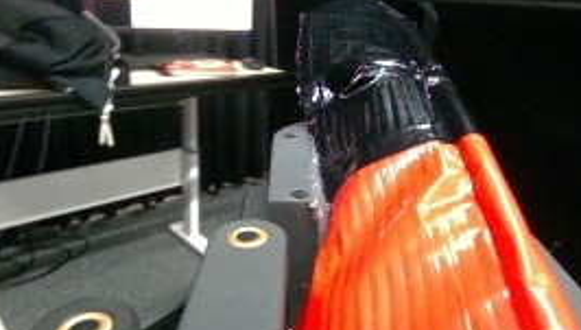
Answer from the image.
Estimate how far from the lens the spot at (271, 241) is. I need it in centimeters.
7.3

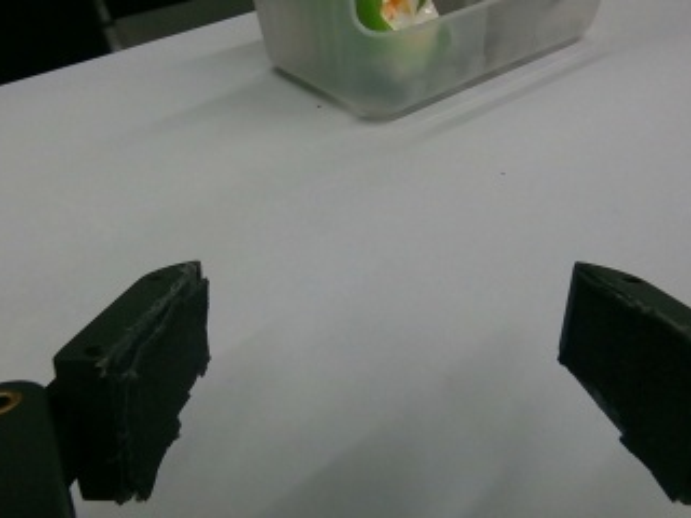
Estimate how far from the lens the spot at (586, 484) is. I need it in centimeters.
12.8

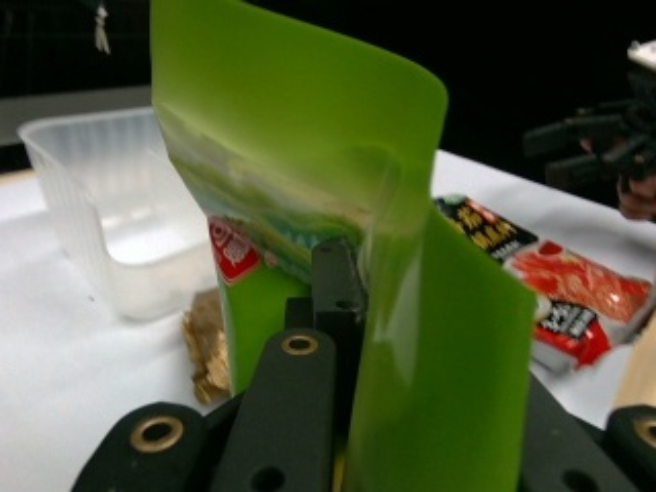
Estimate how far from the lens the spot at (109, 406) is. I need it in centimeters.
23.4

